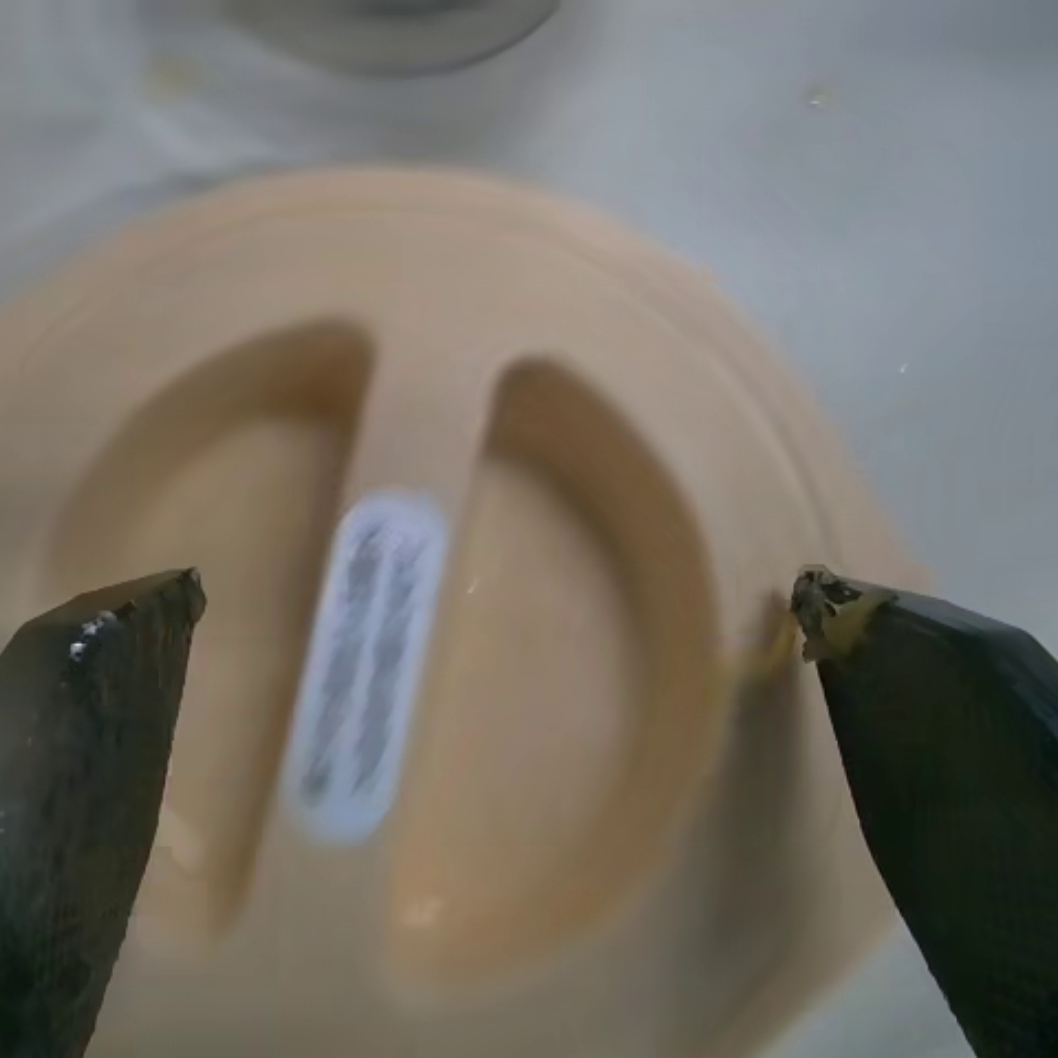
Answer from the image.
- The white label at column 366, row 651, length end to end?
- 37 millimetres
